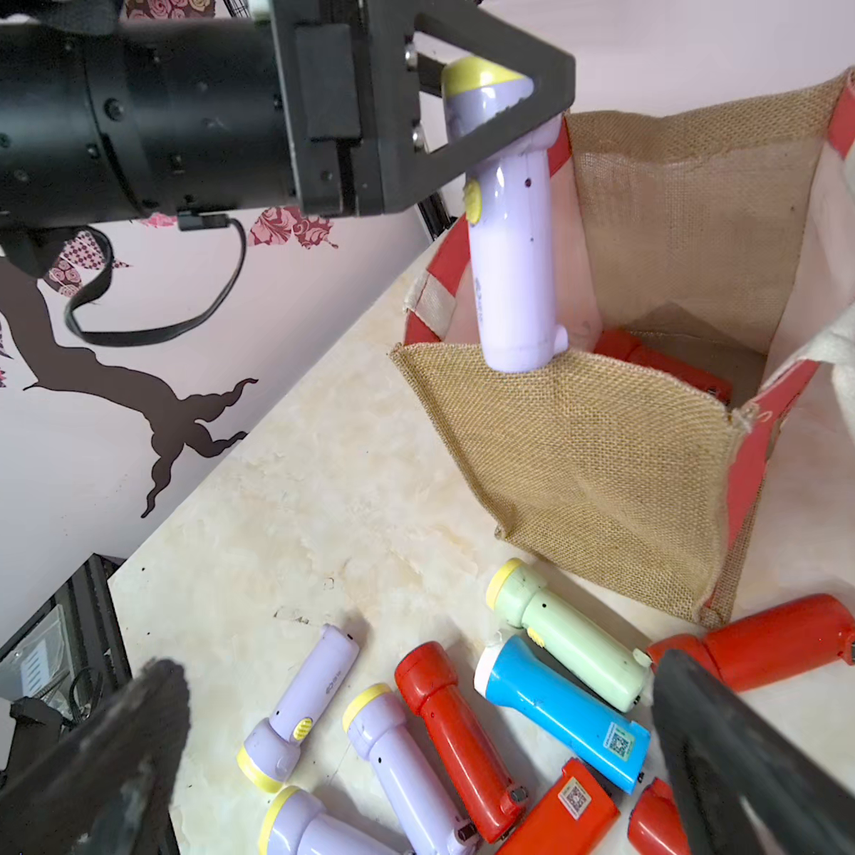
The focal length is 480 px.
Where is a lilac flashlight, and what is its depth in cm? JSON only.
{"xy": [420, 817], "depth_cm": 32.6}
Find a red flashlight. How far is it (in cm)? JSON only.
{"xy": [781, 643], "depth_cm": 30.0}
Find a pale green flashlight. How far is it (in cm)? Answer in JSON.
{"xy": [615, 669], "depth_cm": 32.9}
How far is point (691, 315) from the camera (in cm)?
42.3
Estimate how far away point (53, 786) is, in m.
0.06
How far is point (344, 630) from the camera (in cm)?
46.7
